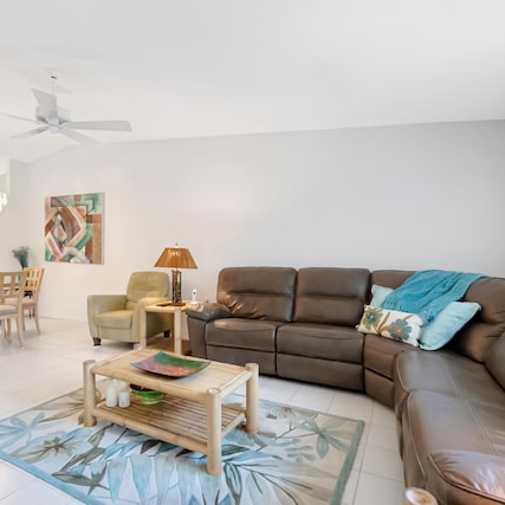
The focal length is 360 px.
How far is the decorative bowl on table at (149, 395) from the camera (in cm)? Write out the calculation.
Opposite edges: (130, 390), (163, 399)
Physical size ≈ 22.1 cm
Size in the image = sqrt((163 - 130)^2 + (399 - 390)^2) = 34 px
Distance from the camera = focal length * physical size / size in the image = 360 * 22.1 / 34 = 234.0 cm
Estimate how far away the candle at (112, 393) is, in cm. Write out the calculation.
Opposite edges: (112, 379), (112, 407)
Physical size ≈ 18.3 cm
Size in the image = 407 - 379 = 28 px
Distance from the camera = focal length * physical size / size in the image = 360 * 18.3 / 28 = 235.3 cm
